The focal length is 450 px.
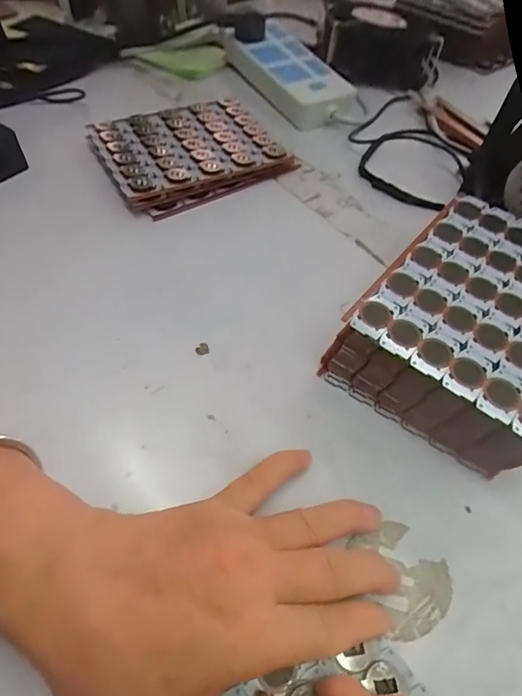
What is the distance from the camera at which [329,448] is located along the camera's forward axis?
0.259 meters

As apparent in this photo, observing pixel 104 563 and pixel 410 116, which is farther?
pixel 410 116

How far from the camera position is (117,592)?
0.542 ft

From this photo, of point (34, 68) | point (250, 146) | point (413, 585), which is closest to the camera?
point (413, 585)

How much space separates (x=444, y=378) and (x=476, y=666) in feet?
0.431

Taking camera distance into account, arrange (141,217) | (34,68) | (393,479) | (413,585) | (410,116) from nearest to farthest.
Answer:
(413,585)
(393,479)
(141,217)
(34,68)
(410,116)

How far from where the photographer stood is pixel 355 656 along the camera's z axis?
0.198 metres

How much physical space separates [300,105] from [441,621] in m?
0.428

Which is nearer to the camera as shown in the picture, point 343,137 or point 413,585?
point 413,585

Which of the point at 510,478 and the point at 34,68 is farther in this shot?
the point at 34,68

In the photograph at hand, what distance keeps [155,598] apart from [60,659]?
35mm

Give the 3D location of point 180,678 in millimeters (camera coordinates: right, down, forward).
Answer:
(-28, 116, 158)

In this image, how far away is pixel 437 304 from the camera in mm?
251

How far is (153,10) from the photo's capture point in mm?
506

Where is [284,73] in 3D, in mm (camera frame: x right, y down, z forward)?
(23, -279, 457)

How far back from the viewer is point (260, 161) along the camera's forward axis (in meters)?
0.383

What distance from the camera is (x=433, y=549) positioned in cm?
23.4

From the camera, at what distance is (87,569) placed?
16.9 cm

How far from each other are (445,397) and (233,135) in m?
0.301

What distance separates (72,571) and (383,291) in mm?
199

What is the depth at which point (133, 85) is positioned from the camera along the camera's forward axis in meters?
0.515

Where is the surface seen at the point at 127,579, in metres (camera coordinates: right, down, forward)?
(-0.050, 0.087, 0.169)

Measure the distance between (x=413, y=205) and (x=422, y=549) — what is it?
28.2 centimetres
